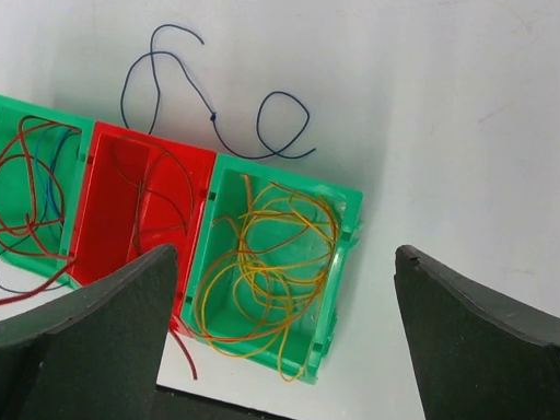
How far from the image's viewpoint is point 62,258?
393mm

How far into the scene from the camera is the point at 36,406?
0.07 m

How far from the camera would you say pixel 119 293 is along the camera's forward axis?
0.328 feet

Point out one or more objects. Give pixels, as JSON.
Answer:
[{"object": "loose blue cable", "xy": [212, 114]}]

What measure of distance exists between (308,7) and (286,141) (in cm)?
12.8

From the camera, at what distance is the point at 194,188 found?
43.7cm

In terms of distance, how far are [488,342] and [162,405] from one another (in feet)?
1.50

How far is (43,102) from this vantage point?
49.1cm

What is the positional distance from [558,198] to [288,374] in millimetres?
275

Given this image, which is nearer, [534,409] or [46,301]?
[534,409]

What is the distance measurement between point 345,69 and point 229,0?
0.453ft

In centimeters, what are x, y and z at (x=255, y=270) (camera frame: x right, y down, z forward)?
(-2.3, 5.8, 41.0)

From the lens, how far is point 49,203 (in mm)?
489

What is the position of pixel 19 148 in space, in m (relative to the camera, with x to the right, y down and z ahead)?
(-0.266, -0.063, 0.437)

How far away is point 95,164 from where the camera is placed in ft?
1.24

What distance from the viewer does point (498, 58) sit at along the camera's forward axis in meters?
0.35

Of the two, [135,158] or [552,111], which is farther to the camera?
[135,158]

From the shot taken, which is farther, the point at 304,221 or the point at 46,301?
the point at 46,301
